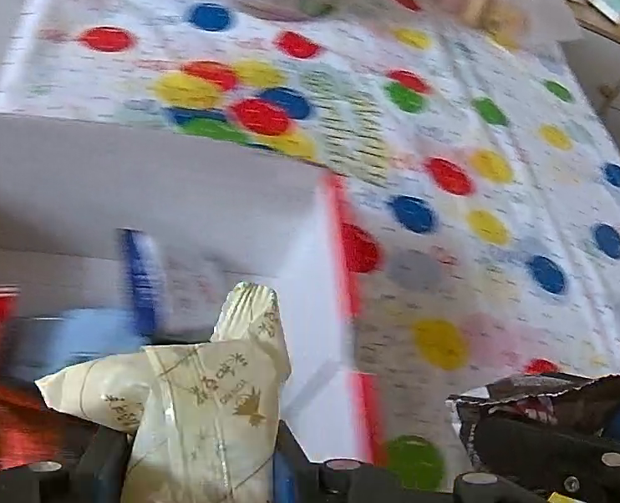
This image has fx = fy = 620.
Query: What is the depth value of pixel (33, 266)? Roughly is fine.
Result: 340 millimetres
Query: Q: distance between pixel (322, 121) and pixel (33, 266)? Roughly is fine.
Result: 269 millimetres
Query: For this image, is pixel (287, 248) less than 170 millimetres away from the camera? Reply YES or NO.
Result: NO
Query: Out of pixel (477, 229) and pixel (610, 31), which one is the farther away?
Result: Pixel (610, 31)
